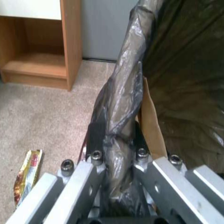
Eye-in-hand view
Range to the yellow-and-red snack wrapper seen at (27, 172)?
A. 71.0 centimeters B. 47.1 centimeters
B
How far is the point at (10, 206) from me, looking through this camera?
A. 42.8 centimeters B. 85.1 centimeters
A
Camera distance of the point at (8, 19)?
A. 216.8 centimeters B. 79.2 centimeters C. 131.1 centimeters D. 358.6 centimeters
B
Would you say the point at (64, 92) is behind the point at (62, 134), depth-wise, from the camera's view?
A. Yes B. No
A
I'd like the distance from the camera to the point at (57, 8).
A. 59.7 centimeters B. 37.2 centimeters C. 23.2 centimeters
A
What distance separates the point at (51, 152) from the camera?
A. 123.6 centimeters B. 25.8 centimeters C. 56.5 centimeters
C
